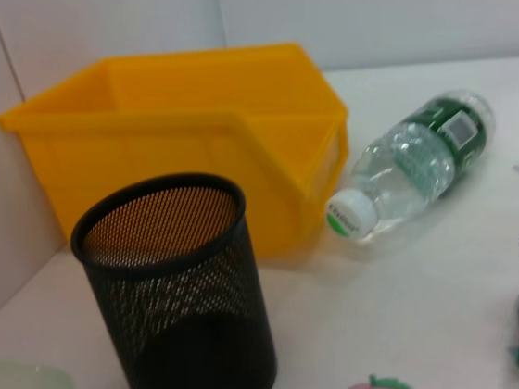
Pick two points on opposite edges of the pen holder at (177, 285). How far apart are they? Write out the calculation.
Real size ≈ 7.4 cm
Edge pixels: (98, 305), (257, 274)
Apparent size = √((257 - 98)² + (305 - 274)²) = 162 px
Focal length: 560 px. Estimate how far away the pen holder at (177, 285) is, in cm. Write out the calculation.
Depth = focal length × real size / apparent size = 560 × 7.4 / 162 = 25.6 cm
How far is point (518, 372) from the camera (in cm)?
27.4
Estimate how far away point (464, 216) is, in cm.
40.1
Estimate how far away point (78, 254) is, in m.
0.242
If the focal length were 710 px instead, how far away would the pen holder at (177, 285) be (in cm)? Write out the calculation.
Depth = focal length × real size / apparent size = 710 × 7.4 / 162 = 32.4 cm
